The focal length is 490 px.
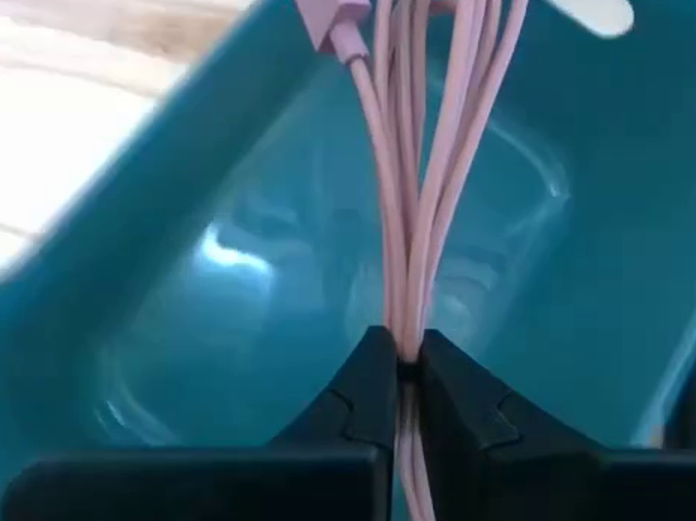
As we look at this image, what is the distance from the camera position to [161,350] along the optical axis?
0.542 feet

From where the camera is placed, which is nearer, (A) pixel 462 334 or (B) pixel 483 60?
(B) pixel 483 60

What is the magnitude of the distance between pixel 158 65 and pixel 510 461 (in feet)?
0.612

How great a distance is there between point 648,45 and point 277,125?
0.391ft

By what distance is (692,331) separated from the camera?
0.371 feet

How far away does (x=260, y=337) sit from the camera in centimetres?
16.7

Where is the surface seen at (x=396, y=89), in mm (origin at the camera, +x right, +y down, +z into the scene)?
(10, -34, 98)

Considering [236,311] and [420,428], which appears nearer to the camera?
[420,428]

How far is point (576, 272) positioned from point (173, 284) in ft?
0.446

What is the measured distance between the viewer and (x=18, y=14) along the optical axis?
19.0 centimetres

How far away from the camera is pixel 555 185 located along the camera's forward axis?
0.185m

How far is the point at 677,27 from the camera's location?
12.7 centimetres

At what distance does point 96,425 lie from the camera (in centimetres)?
15.6

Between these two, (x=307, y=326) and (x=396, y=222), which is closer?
(x=396, y=222)

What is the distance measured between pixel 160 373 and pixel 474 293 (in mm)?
110

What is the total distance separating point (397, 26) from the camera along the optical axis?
3.84 inches

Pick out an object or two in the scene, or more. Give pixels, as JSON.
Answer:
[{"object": "bundled pink USB cable", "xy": [406, 173]}]

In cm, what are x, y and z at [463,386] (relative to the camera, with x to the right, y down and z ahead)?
(1.8, 2.0, 7.7)
